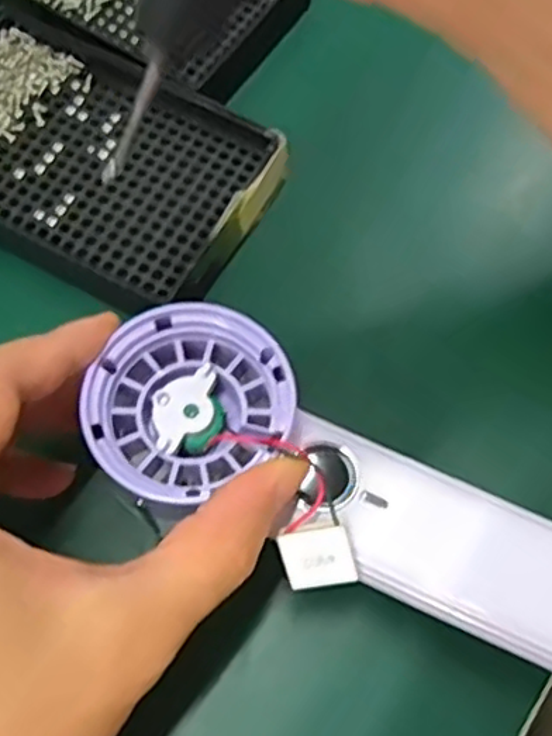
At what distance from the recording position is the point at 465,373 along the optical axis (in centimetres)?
38.0

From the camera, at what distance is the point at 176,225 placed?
30.9cm

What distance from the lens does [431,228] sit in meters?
0.37

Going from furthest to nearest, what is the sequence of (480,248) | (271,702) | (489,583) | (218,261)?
1. (480,248)
2. (218,261)
3. (271,702)
4. (489,583)

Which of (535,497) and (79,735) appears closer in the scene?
(79,735)

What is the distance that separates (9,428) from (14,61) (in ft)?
0.65

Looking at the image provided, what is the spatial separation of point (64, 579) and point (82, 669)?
0.02 m

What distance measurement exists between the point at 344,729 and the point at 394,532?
0.08 meters

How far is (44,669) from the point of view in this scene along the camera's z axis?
0.595 feet

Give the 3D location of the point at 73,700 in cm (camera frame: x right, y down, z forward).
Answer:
(-4.8, 7.8, 18.3)

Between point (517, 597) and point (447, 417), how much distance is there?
0.530 ft

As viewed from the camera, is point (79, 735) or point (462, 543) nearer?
point (79, 735)

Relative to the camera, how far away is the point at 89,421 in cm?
23.0

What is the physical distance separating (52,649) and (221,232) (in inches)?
6.76

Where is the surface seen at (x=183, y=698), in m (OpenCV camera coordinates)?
(-0.030, 0.109, 0.256)

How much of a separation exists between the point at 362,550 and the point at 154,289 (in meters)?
0.13

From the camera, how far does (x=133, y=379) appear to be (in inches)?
9.66

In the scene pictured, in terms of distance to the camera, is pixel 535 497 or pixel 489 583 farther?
pixel 535 497

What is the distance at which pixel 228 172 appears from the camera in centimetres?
32.0

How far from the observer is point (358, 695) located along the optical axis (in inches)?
10.56

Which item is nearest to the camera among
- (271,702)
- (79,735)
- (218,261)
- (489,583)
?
(79,735)

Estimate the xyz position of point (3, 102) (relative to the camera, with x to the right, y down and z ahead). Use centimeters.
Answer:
(-11.1, -10.8, 32.8)

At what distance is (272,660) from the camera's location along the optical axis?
10.40 inches
